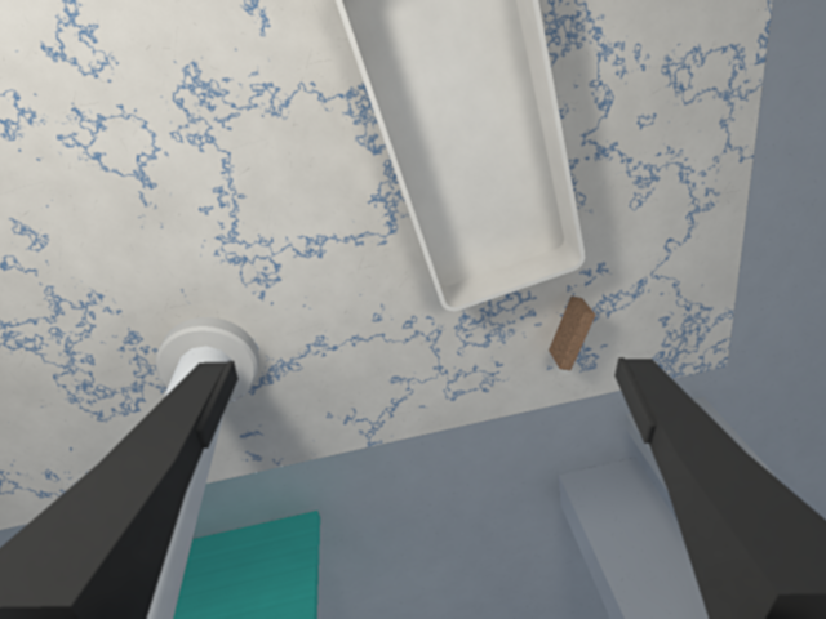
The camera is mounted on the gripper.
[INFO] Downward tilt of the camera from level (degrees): 60
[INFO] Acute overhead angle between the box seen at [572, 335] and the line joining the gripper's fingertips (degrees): 75
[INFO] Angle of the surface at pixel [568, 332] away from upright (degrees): 1
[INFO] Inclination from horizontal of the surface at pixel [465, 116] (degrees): 0
